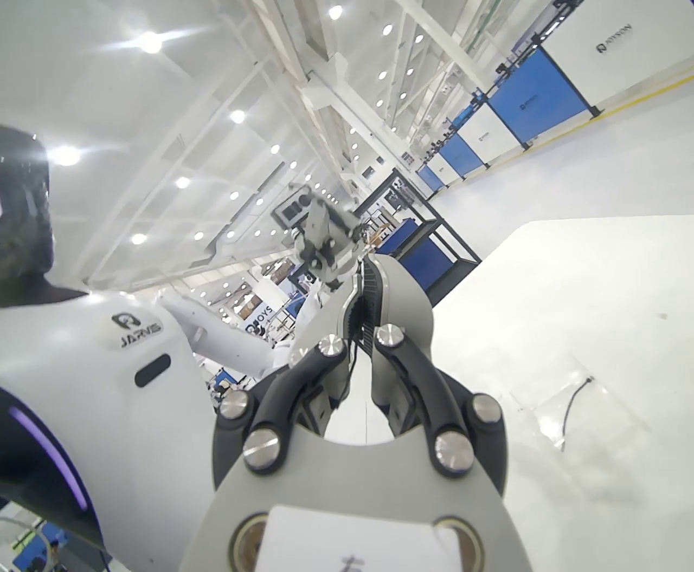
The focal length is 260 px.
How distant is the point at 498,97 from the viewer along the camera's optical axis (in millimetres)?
3460

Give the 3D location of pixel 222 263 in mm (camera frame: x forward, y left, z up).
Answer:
(6352, 3179, 261)

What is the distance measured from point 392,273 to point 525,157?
475.2cm

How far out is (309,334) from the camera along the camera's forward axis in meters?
0.10

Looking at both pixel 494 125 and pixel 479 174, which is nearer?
pixel 494 125

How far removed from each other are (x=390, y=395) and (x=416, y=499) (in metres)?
0.04

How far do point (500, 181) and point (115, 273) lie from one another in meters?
6.67

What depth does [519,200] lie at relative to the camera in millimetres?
2794

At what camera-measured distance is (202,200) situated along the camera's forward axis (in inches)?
189.98

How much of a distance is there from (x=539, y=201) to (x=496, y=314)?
250.9 centimetres

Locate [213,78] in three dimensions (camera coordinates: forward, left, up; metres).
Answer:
(3.248, 1.827, 2.600)

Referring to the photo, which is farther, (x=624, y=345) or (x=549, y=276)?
(x=549, y=276)

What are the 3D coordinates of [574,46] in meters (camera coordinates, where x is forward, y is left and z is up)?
(2.359, -2.276, 2.319)

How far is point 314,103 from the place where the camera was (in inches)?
174.31

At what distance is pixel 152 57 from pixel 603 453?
13.833 ft

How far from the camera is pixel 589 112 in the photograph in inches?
113.27

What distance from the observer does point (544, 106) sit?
308.7 cm

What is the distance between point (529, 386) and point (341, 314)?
0.39 meters

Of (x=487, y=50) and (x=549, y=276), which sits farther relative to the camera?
(x=487, y=50)

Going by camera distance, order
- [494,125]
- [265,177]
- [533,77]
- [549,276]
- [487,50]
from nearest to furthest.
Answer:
[549,276] < [533,77] < [494,125] < [487,50] < [265,177]

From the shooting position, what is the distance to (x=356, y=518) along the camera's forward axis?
0.157 ft

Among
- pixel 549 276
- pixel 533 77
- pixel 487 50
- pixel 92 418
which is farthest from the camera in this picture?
pixel 487 50

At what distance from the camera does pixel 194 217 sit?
5016 mm
